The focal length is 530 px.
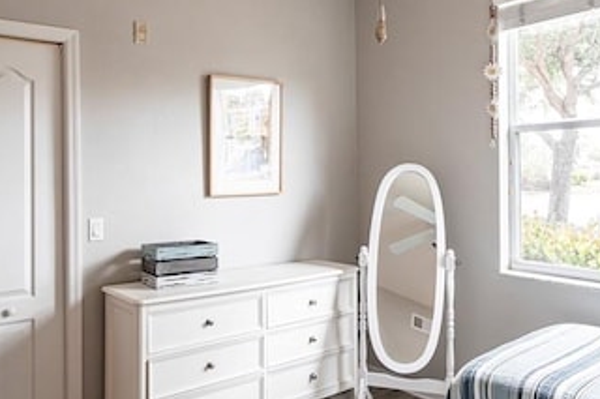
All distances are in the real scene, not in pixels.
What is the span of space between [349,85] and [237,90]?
3.01 feet

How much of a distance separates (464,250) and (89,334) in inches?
79.8

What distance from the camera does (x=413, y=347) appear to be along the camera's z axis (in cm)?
295

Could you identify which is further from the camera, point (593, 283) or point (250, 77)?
point (250, 77)

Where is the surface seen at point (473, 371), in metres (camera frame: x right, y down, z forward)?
(0.61, 0.61, 1.90)

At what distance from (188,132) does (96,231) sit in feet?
2.33

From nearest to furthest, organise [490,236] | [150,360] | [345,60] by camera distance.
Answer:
[150,360]
[490,236]
[345,60]

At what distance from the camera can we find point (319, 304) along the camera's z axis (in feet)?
9.58

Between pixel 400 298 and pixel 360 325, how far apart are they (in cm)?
27

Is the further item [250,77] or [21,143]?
[250,77]

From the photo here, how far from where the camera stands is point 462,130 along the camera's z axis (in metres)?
2.94

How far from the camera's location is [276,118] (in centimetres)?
319

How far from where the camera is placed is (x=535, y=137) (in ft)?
8.90

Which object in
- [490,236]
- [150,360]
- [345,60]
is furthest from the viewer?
[345,60]

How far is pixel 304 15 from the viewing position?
3325 mm

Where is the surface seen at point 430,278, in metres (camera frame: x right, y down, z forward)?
(0.71, 0.42, 2.91)

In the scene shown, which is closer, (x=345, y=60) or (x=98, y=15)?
(x=98, y=15)

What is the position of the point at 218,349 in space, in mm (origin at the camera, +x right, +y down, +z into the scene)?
(-391, 711, 2544)

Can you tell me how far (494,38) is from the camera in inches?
108

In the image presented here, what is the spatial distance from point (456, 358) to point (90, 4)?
271 cm

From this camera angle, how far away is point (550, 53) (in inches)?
104

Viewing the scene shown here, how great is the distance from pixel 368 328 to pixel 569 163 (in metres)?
1.36

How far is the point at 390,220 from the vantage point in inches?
121
